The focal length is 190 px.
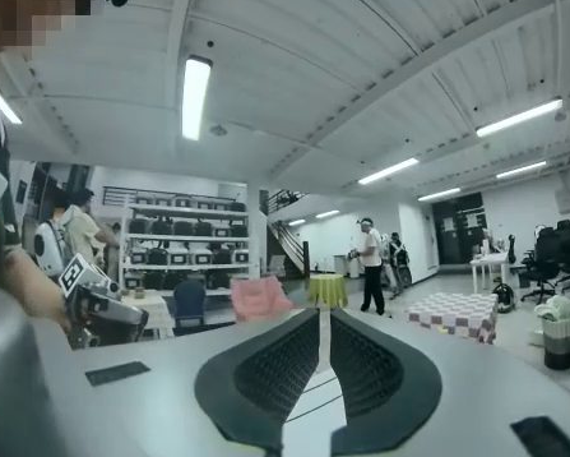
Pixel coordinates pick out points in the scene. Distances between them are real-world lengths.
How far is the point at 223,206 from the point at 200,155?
1.050m

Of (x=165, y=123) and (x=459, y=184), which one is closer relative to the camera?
(x=165, y=123)

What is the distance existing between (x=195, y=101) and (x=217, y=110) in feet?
2.367

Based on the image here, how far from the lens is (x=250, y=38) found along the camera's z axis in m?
1.264

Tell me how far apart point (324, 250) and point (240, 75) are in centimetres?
522.5

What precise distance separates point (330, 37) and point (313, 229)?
5293 mm

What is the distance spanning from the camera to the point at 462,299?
118.5 centimetres

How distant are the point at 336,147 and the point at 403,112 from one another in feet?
4.195

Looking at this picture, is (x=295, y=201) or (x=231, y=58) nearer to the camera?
(x=231, y=58)

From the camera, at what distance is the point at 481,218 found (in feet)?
12.921

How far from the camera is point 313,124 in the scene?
2.484 meters

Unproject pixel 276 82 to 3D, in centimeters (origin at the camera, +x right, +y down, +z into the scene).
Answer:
(-15.9, -155.2, 177.4)

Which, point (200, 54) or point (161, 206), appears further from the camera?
point (161, 206)

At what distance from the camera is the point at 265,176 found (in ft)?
13.637

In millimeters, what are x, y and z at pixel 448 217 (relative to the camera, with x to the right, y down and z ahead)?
(5267, -273, 4887)

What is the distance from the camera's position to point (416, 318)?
117.1cm

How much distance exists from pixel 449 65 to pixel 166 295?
182.01 inches

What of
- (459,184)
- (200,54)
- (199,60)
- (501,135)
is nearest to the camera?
(199,60)

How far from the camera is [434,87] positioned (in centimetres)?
144.3

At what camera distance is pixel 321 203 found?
5.176m

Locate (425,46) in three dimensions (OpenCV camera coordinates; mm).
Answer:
(1192, -1676, 1017)

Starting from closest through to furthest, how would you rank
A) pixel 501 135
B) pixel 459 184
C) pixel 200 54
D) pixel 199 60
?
pixel 199 60 → pixel 200 54 → pixel 501 135 → pixel 459 184

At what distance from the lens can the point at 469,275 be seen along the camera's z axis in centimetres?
405.3
